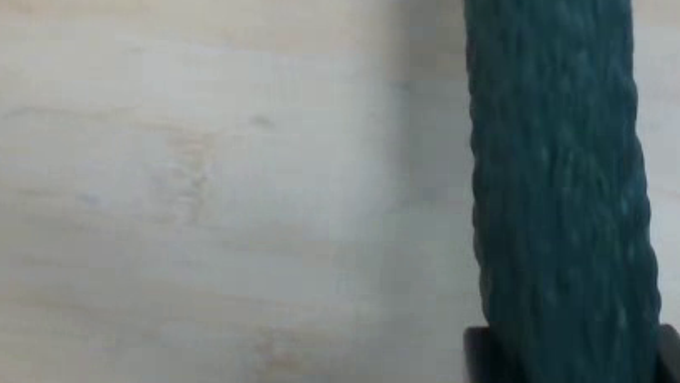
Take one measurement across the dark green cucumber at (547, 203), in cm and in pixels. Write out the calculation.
Physical span: about 3.0 cm
Edge pixels: (474, 209), (647, 195)
Span in the image = sqrt((647 - 474)^2 + (209 - 195)^2) = 174 px
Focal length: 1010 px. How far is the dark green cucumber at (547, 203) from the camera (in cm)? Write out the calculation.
Depth = focal length * physical span / span in the image = 1010 * 3.0 / 174 = 17.4 cm
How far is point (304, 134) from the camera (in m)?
0.26
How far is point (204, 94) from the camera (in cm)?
26.1
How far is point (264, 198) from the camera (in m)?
0.26
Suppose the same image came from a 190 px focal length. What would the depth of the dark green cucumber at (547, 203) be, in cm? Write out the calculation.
Depth = focal length * physical span / span in the image = 190 * 3.0 / 174 = 3.3 cm
